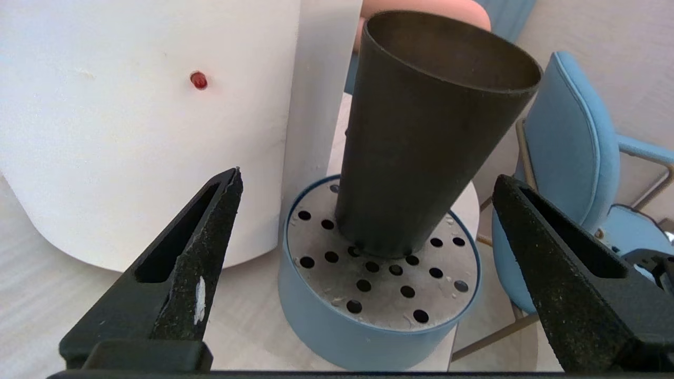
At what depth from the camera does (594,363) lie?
7.3 centimetres

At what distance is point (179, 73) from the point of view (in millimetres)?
126

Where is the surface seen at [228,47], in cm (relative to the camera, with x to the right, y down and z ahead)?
(-4.0, -5.5, 12.7)

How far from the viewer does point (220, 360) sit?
0.615 feet

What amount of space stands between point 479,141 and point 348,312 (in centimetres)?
10.0

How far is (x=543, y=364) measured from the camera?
1052mm

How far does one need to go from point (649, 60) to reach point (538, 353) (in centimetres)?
88.7

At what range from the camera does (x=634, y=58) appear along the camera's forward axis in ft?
2.95

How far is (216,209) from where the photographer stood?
0.10m

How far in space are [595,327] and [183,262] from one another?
0.302ft

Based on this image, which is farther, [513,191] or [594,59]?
[594,59]

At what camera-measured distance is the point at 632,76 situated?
0.92 meters

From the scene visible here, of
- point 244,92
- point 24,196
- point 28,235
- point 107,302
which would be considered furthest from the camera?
point 28,235

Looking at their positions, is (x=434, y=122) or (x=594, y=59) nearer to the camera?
(x=434, y=122)

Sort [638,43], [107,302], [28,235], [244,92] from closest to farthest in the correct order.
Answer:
[107,302], [244,92], [28,235], [638,43]

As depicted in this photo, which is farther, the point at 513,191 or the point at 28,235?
the point at 28,235

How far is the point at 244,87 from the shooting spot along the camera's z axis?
0.14 meters

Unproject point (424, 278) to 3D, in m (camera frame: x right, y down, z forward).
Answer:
(0.050, 0.047, 0.196)

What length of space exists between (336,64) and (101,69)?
4.68 inches

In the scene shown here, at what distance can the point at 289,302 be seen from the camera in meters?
0.20

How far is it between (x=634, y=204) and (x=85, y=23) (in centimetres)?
141.1

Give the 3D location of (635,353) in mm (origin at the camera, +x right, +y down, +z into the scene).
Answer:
(56, 30, 65)

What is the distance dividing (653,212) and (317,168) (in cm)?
130.5
